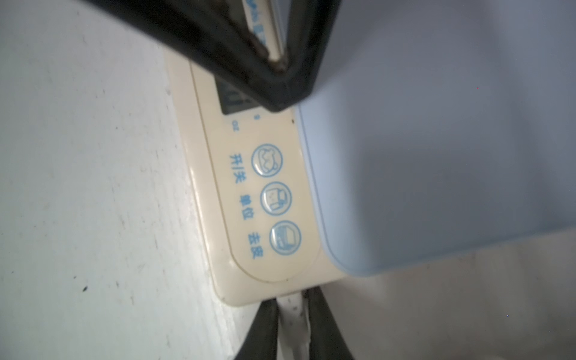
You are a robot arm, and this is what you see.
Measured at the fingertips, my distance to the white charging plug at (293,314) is 9 millimeters.
